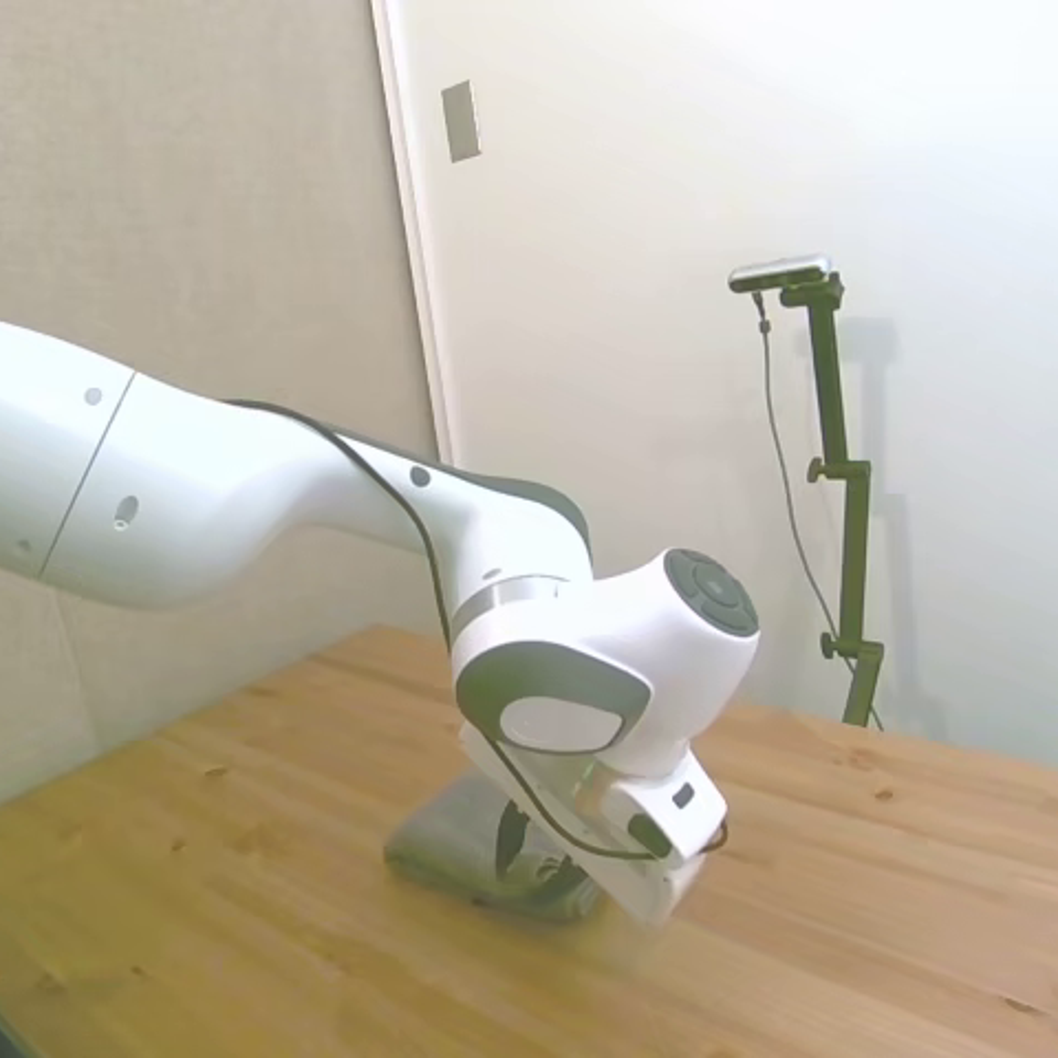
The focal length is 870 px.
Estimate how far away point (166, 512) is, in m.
0.374
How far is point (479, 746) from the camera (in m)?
0.654
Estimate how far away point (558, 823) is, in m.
0.624
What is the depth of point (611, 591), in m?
0.488
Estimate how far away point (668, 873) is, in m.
0.561
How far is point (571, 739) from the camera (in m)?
0.489
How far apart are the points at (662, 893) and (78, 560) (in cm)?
42.2
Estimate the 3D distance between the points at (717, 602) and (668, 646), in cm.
3.7
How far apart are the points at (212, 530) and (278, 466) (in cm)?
5.4
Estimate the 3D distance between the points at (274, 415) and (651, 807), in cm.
33.2
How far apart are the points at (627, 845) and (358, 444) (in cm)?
32.6
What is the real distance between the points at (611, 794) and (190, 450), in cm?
33.5
